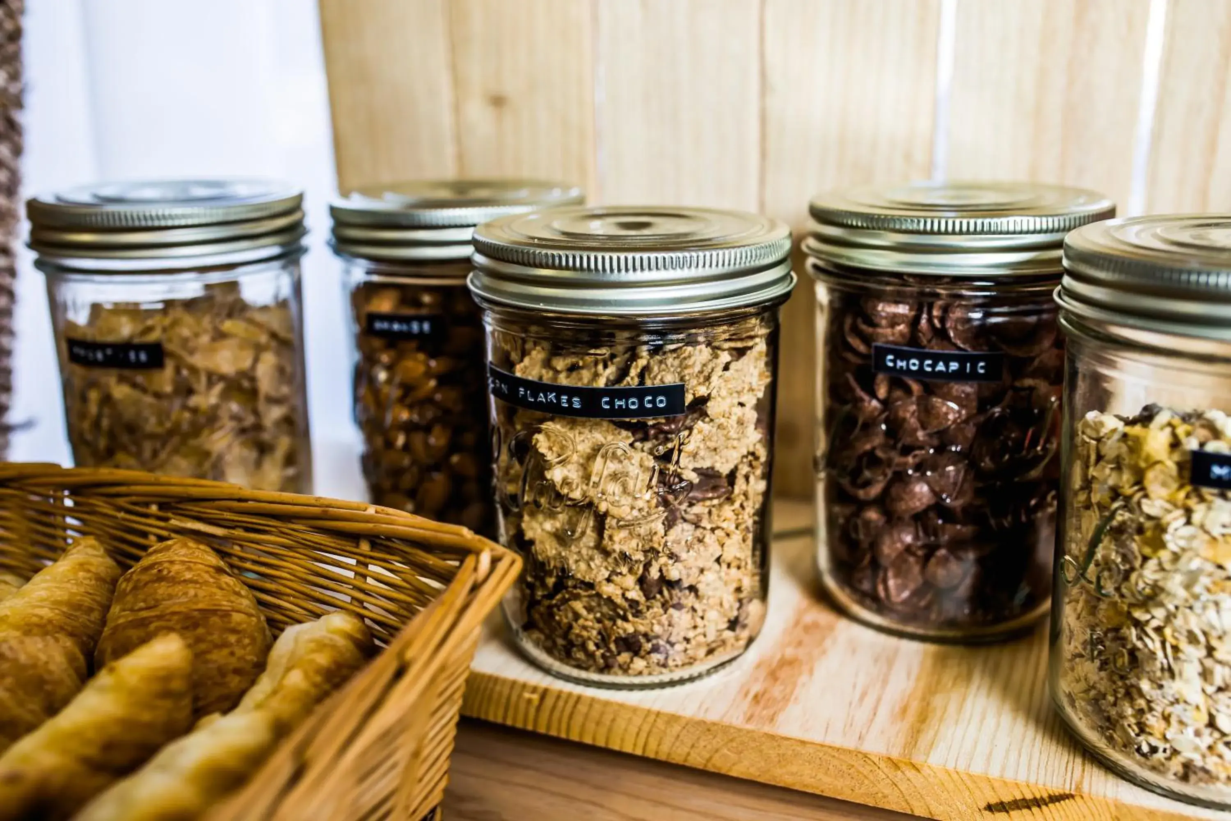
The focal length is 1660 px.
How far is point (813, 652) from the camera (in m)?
0.59
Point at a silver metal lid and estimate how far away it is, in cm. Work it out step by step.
Position in the image: (632, 260)
Edges: (474, 262), (789, 260)
Size in the image = sqrt((789 - 474)^2 + (262 - 260)^2) = 315 px
Actual size: about 10.0 cm
Distance = focal length * actual size / size in the image = 1660 * 10.0 / 315 = 52.7 cm
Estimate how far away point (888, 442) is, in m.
0.57
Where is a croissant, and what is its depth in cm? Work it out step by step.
Position in the image: (193, 617)
Edges: (132, 569), (256, 676)
Size in the image = sqrt((256 - 132)^2 + (676 - 569)^2) = 164 px
Actual size: about 4.9 cm
Distance = focal length * actual size / size in the image = 1660 * 4.9 / 164 = 49.6 cm
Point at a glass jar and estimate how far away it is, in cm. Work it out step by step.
Position in the image: (633, 432)
Edges: (629, 207), (637, 683)
Size in the image = sqrt((637 - 629)^2 + (683 - 207)^2) = 476 px
Actual size: about 15.4 cm
Distance = focal length * actual size / size in the image = 1660 * 15.4 / 476 = 53.7 cm
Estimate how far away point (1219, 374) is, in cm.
46.9
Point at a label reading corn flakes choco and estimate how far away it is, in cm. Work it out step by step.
Position in the image: (586, 397)
Edges: (490, 389), (682, 407)
Size in the image = sqrt((682 - 490)^2 + (407 - 389)^2) = 193 px
Actual size: about 6.0 cm
Distance = focal length * actual size / size in the image = 1660 * 6.0 / 193 = 51.6 cm
